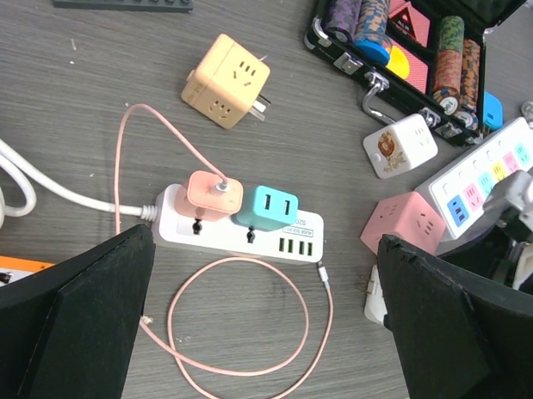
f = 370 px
Suppose the picture is rotated 360 degrees. Which side of the gripper would the plug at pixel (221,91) then be on, left or right?
[1] left [2] right
Answer:
1
Scanning this photo from bottom to top, which do you reach first, the plug or the white power strip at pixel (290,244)?
[1] the plug [2] the white power strip
Answer:
2
Which of the white power strip or the plug leaves more empty space between itself and the top of the image?
[1] the plug [2] the white power strip
Answer:
2
If the gripper swept sideways toward the plug, which of its sides, left or right, would the gripper reach first, as seen from the camera?
[1] left [2] right
Answer:
2
